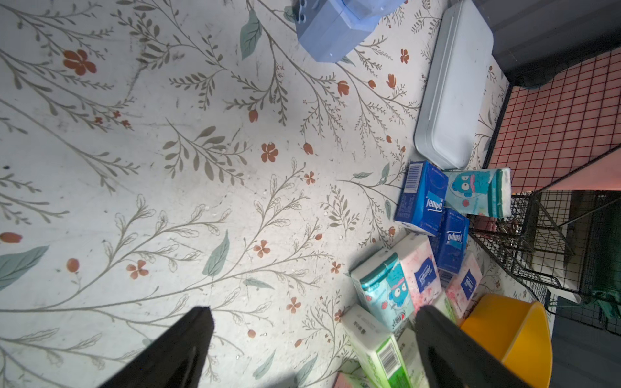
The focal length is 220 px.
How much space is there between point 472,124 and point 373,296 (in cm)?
25.2

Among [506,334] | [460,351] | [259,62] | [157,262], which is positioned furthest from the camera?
[506,334]

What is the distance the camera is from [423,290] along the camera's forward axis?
25.2 cm

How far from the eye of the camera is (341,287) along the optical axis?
0.23m

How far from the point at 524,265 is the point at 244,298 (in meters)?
0.55

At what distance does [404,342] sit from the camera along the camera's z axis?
0.882 feet

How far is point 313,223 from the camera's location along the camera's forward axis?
0.706 feet

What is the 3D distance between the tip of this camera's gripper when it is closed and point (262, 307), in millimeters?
115

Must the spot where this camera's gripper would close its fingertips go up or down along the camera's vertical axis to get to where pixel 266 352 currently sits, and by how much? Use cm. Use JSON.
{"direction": "down", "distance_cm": 8.4}

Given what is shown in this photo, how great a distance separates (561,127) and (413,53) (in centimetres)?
23.8

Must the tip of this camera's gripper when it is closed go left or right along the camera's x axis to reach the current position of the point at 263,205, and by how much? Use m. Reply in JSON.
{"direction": "left", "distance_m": 0.041}

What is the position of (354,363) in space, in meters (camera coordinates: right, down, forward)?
(0.051, 0.179, 0.245)

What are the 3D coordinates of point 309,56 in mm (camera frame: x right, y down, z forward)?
(0, -123, 208)

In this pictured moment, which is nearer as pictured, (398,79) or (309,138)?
(309,138)

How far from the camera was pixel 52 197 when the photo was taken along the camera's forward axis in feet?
0.43

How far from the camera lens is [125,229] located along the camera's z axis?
0.480 ft

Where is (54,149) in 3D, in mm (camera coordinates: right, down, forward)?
(-152, -25, 130)

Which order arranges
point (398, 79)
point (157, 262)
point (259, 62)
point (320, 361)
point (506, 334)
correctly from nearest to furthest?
point (157, 262) → point (259, 62) → point (320, 361) → point (398, 79) → point (506, 334)

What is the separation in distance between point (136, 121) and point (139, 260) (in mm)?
90

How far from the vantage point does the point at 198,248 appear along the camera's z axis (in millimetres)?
168

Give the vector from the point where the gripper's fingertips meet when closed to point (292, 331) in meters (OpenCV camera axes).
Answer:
(-0.016, 0.072, 0.112)

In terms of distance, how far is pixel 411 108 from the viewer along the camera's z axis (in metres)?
0.28

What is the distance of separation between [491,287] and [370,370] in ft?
1.07

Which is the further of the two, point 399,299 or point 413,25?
point 413,25

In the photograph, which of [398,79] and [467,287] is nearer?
[398,79]

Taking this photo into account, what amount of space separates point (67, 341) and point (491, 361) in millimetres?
219

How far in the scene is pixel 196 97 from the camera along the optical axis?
0.16m
